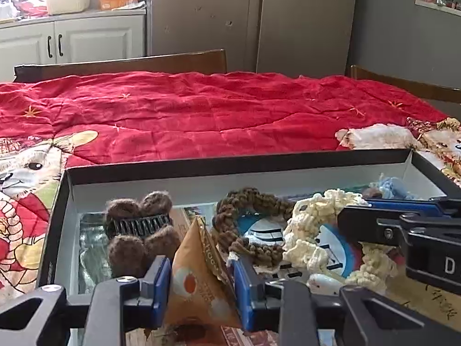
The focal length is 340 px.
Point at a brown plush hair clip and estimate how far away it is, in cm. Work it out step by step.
Location: (140, 229)
Endpoints: (110, 242), (174, 228)
Span in the image = √((174 - 110)² + (242 - 228)²) = 66 px
True span ≈ 3.7 cm
Depth = focal length × true span / span in the image = 340 × 3.7 / 66 = 19.1 cm
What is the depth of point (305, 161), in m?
0.277
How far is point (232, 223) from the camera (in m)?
0.220
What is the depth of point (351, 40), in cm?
146.5
